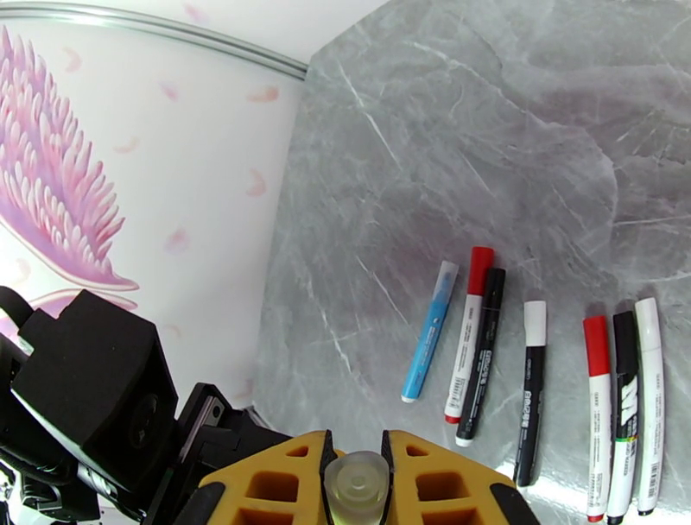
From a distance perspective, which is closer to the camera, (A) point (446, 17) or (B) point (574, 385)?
(B) point (574, 385)

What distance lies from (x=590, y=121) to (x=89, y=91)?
2.471ft

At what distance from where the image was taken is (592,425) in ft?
0.569

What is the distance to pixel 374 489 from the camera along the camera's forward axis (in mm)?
69

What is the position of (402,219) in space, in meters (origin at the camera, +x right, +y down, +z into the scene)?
(0.049, -0.046, 0.375)

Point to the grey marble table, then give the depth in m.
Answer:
[449,129], 0.334 m

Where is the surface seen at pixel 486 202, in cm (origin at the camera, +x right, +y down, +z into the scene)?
(11.1, -5.2, 29.1)

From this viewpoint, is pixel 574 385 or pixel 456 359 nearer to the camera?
pixel 574 385

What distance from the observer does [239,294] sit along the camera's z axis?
2.221 feet

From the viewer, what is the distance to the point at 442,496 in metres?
0.069

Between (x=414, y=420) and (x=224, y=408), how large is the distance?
0.697ft

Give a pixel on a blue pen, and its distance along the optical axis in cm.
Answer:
(429,333), 31.0 cm

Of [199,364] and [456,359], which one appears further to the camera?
[199,364]

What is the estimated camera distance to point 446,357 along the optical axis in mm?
304

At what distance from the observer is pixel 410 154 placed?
1.235ft

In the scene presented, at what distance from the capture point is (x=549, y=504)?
0.190 metres

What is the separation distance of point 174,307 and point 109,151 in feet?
1.046

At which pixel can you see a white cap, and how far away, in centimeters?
(534, 322), 22.8 centimeters

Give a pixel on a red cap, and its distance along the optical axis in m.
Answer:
(479, 269), 0.274 m

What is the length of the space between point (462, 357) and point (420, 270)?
0.101 m

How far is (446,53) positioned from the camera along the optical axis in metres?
0.347
